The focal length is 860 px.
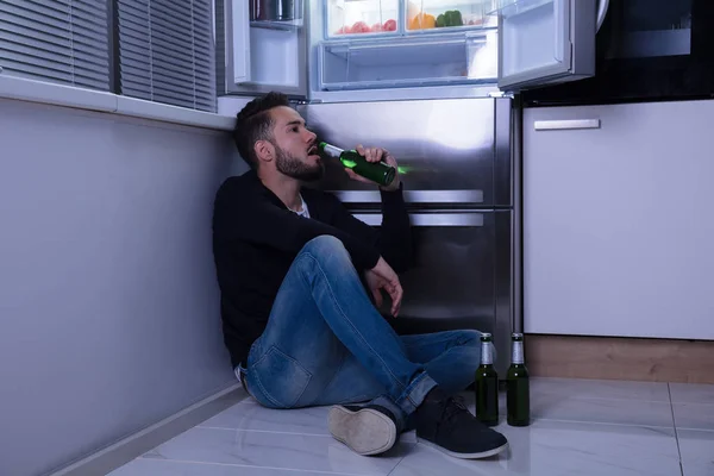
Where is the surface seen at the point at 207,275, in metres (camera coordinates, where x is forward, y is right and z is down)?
(2.13, -0.37, 0.09)

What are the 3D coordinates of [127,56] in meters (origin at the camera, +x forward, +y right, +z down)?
(3.74, -0.99, -0.79)

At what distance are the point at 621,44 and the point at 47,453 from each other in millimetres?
1809

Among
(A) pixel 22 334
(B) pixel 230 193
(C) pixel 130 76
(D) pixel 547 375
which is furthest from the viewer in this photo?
(C) pixel 130 76

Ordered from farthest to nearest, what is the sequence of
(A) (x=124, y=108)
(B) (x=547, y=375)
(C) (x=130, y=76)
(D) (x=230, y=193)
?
(C) (x=130, y=76) > (B) (x=547, y=375) > (D) (x=230, y=193) > (A) (x=124, y=108)

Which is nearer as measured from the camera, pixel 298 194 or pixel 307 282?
pixel 307 282

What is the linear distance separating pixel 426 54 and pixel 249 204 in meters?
1.02

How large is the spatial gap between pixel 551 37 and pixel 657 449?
1.07m

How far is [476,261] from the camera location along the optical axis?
7.72 ft

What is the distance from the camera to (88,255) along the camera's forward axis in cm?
160

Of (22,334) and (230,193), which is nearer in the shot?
(22,334)

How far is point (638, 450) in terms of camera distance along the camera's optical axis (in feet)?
5.74

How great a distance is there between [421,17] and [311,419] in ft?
4.72

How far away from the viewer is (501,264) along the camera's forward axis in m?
2.34

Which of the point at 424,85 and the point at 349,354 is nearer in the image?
the point at 349,354

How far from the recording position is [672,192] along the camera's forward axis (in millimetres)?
2371

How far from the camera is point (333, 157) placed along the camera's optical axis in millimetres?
2457

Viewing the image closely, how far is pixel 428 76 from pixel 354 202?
0.60 metres

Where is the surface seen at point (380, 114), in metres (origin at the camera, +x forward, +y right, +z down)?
(2.42, 0.07, -0.35)

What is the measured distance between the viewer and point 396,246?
230cm

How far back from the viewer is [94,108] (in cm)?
159

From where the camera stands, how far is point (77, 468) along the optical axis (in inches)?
61.2

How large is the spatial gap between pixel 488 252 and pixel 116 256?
1.05 m
